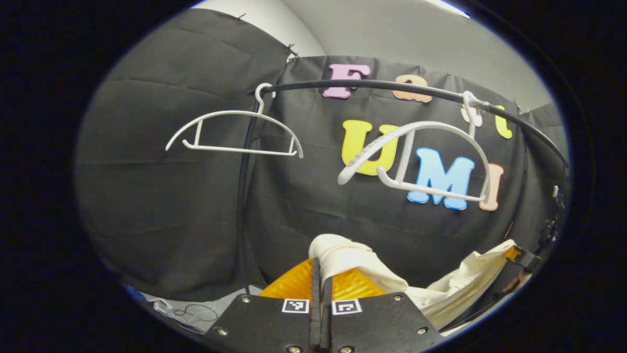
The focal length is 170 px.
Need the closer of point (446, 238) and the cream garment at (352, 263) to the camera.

cream garment at (352, 263)

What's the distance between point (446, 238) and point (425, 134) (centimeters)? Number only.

65.7

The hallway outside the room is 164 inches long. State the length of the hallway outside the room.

164 inches

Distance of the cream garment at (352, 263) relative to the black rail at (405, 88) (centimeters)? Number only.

31.2

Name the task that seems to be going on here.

Hanging up a garment

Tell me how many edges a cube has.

12 edges

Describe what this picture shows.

A gripper with yellow-orange fingers holds a cream-colored cloth below a black rail with white hangers, in front of a black curtain decorated with colorful letters.

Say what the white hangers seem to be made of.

Plastic

